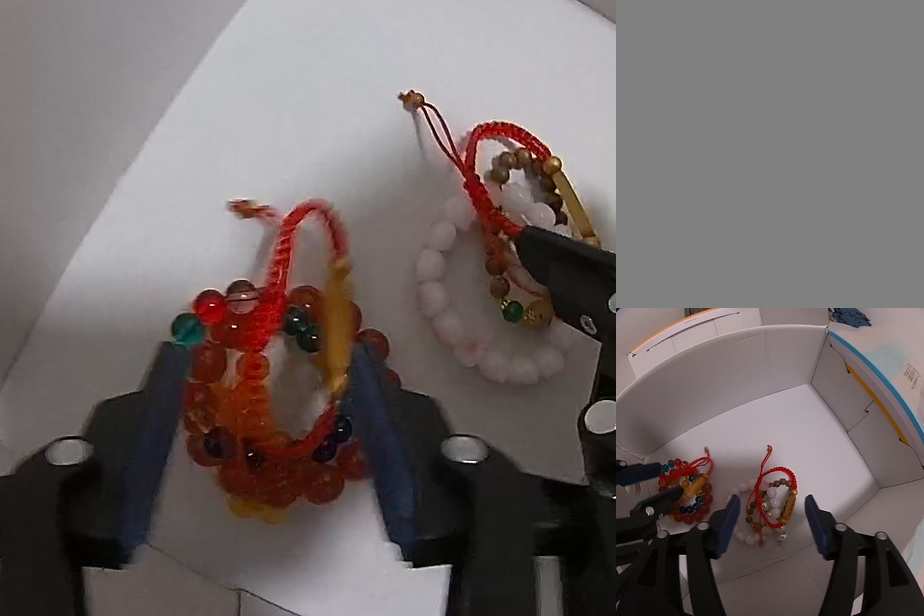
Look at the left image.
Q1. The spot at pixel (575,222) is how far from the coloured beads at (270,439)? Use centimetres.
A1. approximately 13.7 cm

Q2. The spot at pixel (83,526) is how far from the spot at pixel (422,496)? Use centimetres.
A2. approximately 5.2 cm

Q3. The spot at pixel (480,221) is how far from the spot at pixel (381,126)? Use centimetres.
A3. approximately 5.5 cm

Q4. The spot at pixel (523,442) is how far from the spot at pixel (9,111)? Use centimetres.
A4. approximately 20.3 cm

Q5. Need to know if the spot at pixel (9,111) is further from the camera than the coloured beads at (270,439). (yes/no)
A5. no

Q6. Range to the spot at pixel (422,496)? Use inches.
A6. approximately 3.0 in

